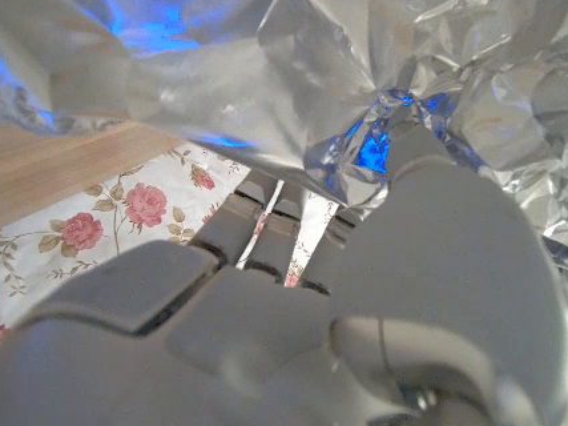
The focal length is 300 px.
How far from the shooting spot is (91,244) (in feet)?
1.622

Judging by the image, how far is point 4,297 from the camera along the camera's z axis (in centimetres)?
43.9

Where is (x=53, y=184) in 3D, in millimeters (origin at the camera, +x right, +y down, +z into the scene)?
(-261, -30, 402)

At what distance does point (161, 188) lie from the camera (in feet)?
1.812

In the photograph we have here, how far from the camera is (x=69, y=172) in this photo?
39.6 centimetres

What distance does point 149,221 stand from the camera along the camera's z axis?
1.756ft

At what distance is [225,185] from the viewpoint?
1.991 ft

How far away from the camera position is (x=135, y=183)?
1.755 feet

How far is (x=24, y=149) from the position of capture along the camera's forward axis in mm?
293

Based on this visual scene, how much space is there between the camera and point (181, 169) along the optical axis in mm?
573
